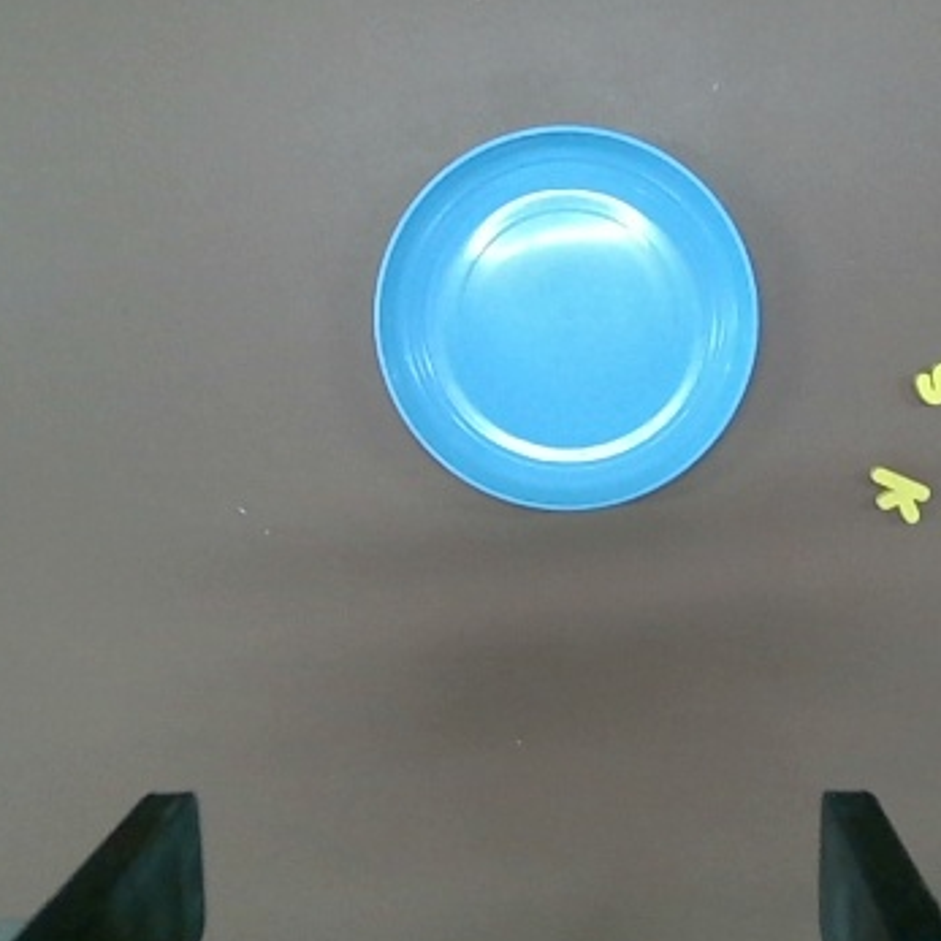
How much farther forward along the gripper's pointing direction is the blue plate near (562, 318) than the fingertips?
Something like 404 mm.
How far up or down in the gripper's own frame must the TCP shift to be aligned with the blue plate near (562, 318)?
It's 80 mm up.
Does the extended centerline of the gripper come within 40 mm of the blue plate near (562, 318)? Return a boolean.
False
